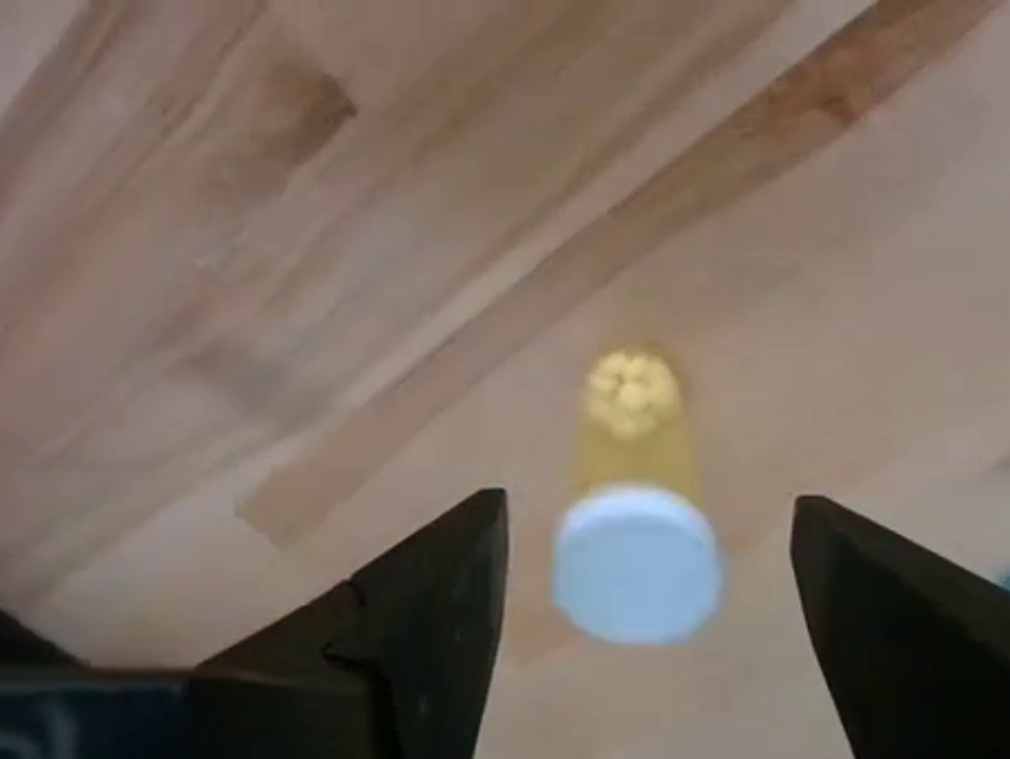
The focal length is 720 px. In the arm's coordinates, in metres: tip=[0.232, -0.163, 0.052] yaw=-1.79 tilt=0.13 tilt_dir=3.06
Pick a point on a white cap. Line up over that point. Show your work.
White cap: pixel (637, 548)
Where the gripper would land: (661, 533)
Error right in the picture: about -0.005 m
Error up in the picture: about 0.003 m
Picture right, in the arm's axes = (cos(yaw), sin(yaw)) = (cos(-1.79), sin(-1.79)) = (-0.217, -0.976)
Picture up, in the arm's axes = (-sin(yaw), cos(yaw)) = (0.976, -0.217)
Move = error right * picture right + error up * picture up = -0.005 * (-0.217, -0.976) + 0.003 * (0.976, -0.217) = (0.004, 0.004) m
New position = tip + move = (0.232, -0.163) + (0.004, 0.004) = (0.236, -0.159) m
Distance to move = sqrt(0.004^2 + 0.004^2) = 0.006 m
Lined up to begin with (within 0.02 m)? 0.006 < 0.02, so yes
